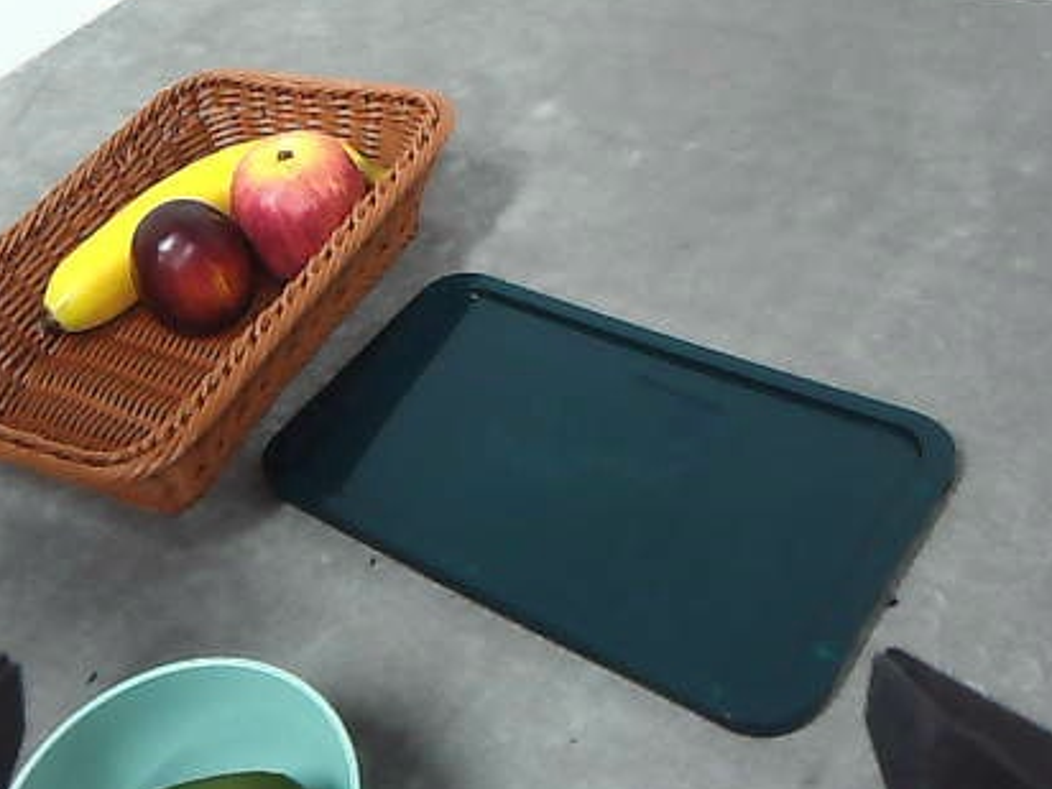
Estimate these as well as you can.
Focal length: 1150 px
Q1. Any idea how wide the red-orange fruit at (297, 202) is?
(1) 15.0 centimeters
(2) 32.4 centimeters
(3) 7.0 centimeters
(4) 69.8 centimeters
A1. (3)

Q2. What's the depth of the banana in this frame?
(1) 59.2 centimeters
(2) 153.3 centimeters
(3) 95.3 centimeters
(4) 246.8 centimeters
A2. (1)

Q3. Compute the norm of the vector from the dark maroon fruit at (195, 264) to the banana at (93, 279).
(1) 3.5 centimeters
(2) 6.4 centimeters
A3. (2)

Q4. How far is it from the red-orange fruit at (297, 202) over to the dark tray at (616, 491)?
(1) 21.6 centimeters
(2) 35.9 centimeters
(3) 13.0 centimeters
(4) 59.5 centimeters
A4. (1)

